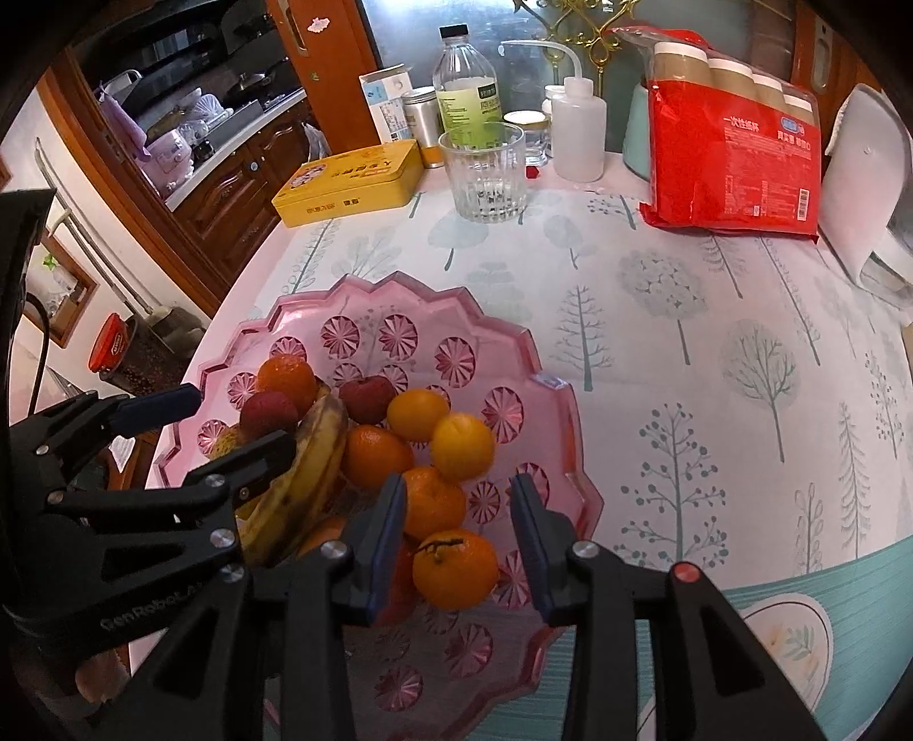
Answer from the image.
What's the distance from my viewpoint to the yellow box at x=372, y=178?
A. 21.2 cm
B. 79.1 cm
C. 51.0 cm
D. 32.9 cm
D.
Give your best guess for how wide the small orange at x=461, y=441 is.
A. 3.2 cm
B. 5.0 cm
A.
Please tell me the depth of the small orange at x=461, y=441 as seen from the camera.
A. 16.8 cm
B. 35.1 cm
A.
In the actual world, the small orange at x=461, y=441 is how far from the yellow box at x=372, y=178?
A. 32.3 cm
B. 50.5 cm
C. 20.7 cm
A.
